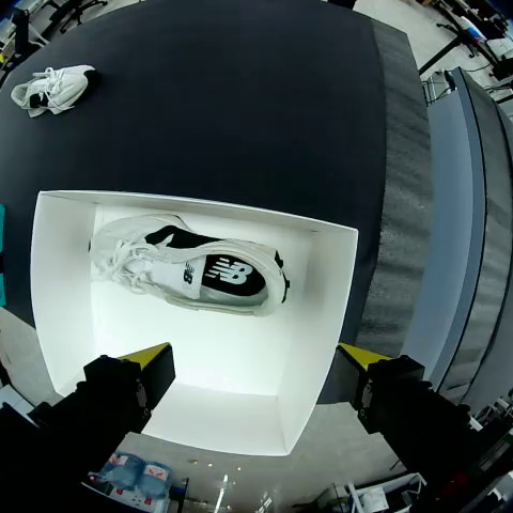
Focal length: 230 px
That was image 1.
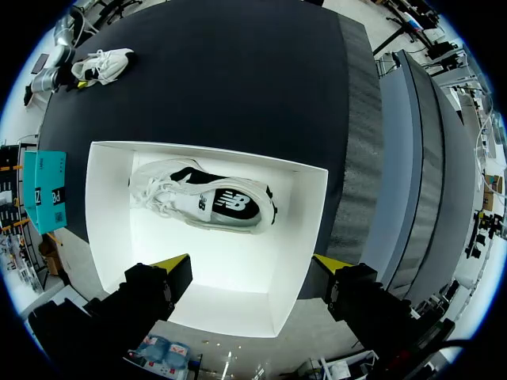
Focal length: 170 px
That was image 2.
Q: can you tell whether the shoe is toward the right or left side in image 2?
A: left
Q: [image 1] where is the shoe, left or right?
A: left
